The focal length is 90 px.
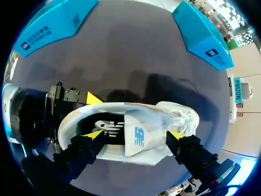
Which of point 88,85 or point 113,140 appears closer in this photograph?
point 113,140

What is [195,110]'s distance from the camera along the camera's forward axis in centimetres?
25.1

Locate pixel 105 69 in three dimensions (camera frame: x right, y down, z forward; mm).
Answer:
(-71, -72, 183)

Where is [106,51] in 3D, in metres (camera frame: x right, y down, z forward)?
(-0.077, -0.125, 0.184)

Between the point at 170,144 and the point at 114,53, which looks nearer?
the point at 170,144

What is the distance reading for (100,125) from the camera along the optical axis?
0.135 meters

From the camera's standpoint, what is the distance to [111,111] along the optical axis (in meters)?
0.110

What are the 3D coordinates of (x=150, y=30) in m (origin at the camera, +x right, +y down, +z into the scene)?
(0.049, -0.239, 0.219)

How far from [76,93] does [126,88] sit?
10.8 centimetres

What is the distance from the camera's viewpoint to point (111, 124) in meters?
0.142

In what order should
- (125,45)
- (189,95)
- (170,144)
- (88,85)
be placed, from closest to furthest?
(170,144)
(88,85)
(125,45)
(189,95)

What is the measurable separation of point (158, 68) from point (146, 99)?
3.65 inches

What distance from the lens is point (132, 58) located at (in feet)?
0.655

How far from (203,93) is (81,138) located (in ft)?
1.280

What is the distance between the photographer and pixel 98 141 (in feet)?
0.288

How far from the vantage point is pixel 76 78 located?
0.538ft

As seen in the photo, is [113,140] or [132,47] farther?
[132,47]

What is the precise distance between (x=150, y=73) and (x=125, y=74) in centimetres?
6.3

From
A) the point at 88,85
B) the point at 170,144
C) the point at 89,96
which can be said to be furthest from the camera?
the point at 88,85

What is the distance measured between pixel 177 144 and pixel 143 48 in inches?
9.24

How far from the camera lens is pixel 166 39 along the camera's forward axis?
233 millimetres

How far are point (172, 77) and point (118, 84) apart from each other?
154 mm

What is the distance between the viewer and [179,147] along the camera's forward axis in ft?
0.229
